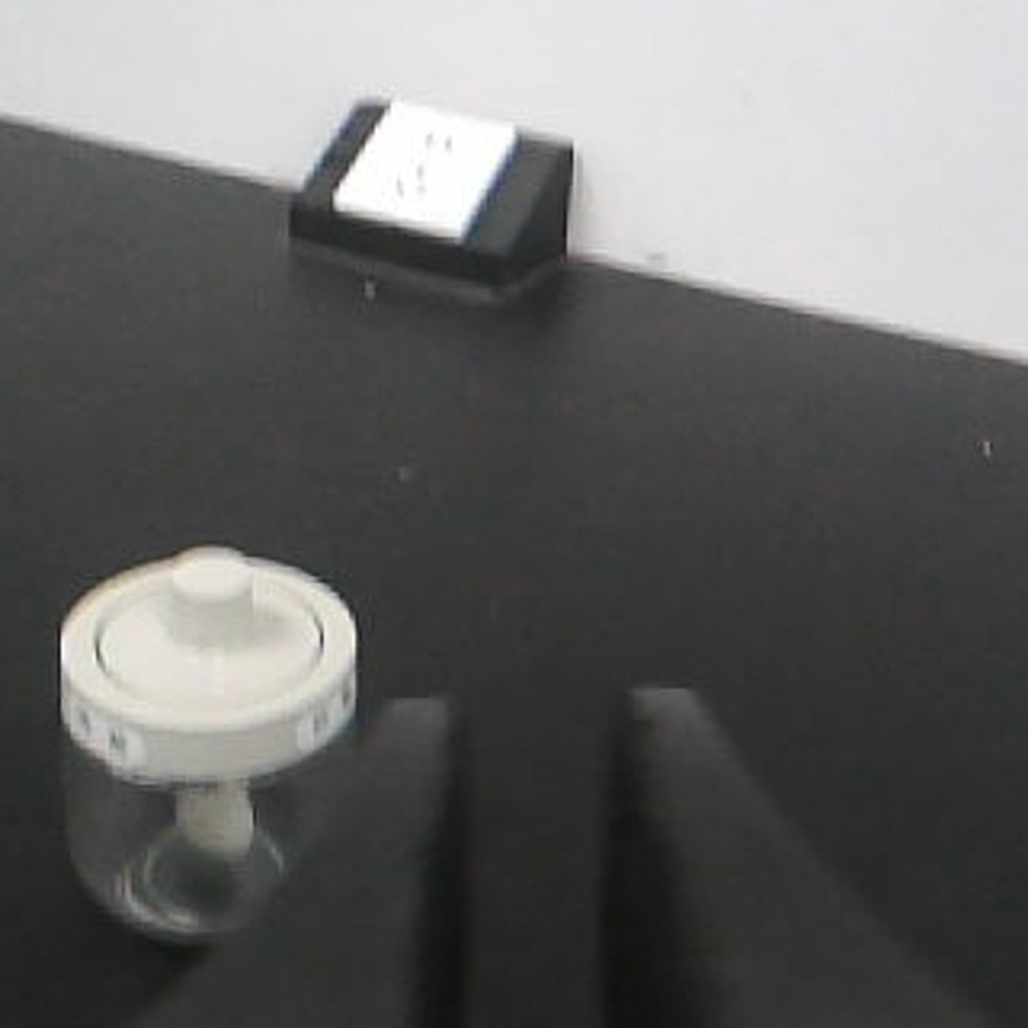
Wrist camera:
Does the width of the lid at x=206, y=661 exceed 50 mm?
yep

